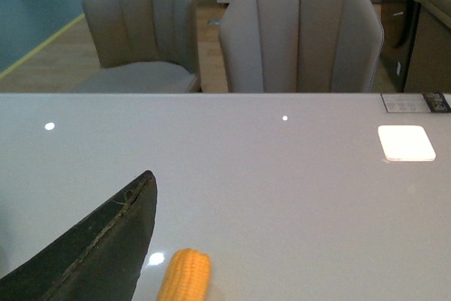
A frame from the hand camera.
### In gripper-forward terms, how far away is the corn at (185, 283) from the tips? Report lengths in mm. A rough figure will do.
159

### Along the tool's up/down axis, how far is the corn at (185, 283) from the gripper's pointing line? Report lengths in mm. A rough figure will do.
down 285

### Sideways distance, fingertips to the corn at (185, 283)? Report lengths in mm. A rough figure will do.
left 104

